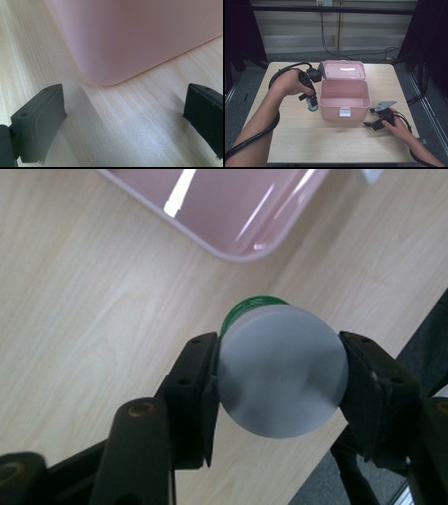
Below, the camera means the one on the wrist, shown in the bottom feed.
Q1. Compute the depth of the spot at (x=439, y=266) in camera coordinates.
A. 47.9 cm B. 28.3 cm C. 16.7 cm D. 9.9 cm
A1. B.

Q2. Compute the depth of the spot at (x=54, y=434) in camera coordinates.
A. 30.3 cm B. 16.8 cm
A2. A.

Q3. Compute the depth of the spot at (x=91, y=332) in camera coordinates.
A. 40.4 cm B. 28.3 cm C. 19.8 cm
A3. B.

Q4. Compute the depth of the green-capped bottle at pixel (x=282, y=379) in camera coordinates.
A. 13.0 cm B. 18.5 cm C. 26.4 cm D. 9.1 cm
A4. D.

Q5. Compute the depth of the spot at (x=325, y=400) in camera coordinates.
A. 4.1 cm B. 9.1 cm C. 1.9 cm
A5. B.

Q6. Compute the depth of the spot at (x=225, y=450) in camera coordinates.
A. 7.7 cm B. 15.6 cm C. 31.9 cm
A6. C.

